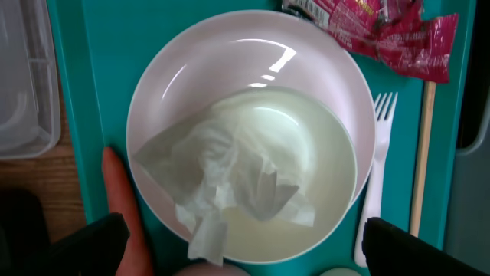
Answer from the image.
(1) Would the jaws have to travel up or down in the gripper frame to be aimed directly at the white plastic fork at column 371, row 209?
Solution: Down
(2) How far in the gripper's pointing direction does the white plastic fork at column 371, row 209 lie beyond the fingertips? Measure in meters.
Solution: 0.096 m
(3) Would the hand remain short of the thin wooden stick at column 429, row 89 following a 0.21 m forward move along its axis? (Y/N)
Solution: N
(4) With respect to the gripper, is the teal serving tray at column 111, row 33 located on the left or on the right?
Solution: Left
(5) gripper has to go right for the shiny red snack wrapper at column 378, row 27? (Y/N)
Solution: Y
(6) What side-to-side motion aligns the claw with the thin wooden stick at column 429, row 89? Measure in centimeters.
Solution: Right: 15.1 cm
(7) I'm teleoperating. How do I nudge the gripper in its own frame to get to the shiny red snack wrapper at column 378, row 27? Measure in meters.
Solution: Right: 0.102 m; up: 0.065 m; forward: 0.136 m
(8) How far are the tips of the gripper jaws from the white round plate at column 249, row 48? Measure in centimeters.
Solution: 13.1 cm
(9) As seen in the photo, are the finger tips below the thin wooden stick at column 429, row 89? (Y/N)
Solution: Y
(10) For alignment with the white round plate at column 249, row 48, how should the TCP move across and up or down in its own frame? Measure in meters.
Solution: Right: 0.003 m; up: 0.051 m
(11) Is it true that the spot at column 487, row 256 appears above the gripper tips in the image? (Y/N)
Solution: N
